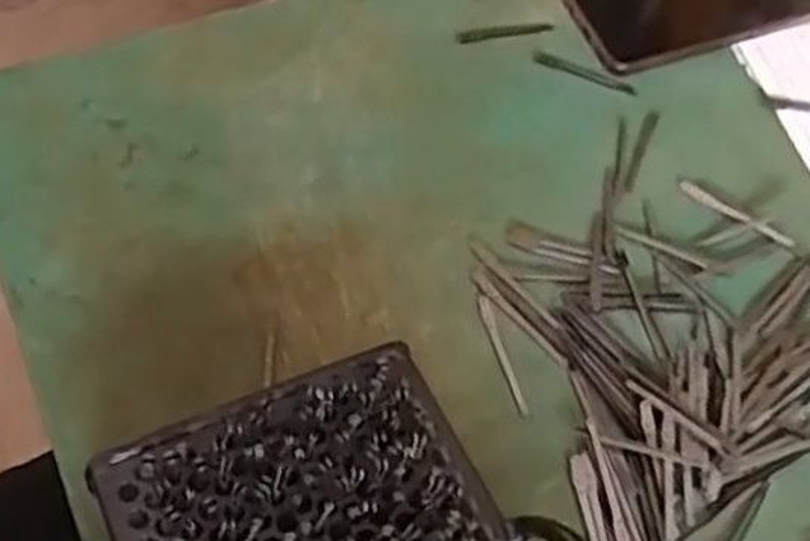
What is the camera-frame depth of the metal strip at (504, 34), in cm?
58.5
